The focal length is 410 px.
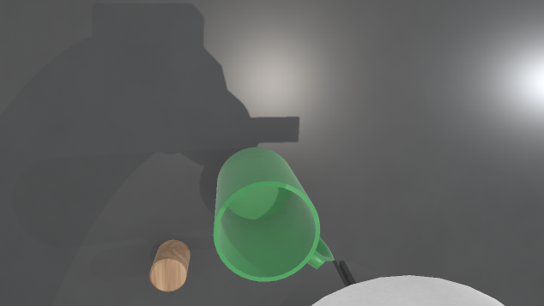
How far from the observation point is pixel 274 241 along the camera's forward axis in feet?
1.03

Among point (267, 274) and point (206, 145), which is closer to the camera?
point (267, 274)

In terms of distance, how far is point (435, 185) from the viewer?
1.251 feet

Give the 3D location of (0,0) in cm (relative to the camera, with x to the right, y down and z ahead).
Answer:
(-20.5, -11.5, 31.0)

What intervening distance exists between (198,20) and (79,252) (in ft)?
0.73

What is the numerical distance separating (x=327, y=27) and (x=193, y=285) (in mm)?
256

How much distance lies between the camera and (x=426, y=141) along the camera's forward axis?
1.217ft

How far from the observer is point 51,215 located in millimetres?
348

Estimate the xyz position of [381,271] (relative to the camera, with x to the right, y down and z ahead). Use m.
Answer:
(0.105, 0.113, 0.394)

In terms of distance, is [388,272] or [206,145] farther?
[388,272]

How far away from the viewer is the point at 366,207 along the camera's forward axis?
0.38 meters

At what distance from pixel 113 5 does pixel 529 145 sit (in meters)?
0.38

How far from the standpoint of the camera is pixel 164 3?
1.059 feet

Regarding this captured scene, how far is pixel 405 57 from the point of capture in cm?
35.3

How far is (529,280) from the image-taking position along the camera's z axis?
1.360 feet

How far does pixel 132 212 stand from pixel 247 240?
0.11 metres

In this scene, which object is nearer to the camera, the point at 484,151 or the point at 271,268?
the point at 271,268
